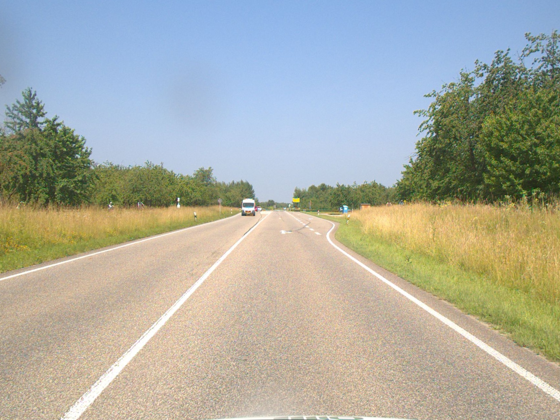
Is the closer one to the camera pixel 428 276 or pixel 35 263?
pixel 428 276

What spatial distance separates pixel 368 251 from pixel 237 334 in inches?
478

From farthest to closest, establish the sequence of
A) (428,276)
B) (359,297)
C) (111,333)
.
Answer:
(428,276)
(359,297)
(111,333)

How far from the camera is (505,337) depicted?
682 cm

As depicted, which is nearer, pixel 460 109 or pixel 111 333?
pixel 111 333

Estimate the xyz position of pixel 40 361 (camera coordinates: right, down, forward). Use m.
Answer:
(-2.39, 1.44, 5.68)

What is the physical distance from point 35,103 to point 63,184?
6.27 m

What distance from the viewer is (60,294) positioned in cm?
975

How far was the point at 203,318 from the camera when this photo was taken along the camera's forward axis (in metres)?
7.79

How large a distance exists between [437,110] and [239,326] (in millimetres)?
38816

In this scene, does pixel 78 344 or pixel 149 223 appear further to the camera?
pixel 149 223

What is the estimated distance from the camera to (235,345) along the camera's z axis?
6191 millimetres

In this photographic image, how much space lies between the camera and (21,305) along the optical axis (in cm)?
862

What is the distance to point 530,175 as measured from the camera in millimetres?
31250

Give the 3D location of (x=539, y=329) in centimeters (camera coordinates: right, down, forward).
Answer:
(312, 137, 675)

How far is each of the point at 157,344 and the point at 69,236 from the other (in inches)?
724

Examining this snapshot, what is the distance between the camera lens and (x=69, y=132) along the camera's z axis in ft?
140

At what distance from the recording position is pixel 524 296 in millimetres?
9569

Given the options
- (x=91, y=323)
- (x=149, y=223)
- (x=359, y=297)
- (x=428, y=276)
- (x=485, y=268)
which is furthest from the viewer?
(x=149, y=223)

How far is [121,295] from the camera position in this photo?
32.3 feet

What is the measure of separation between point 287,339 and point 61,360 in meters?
2.47

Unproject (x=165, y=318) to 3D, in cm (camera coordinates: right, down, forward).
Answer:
(-156, 141, 774)

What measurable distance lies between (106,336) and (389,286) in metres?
6.17
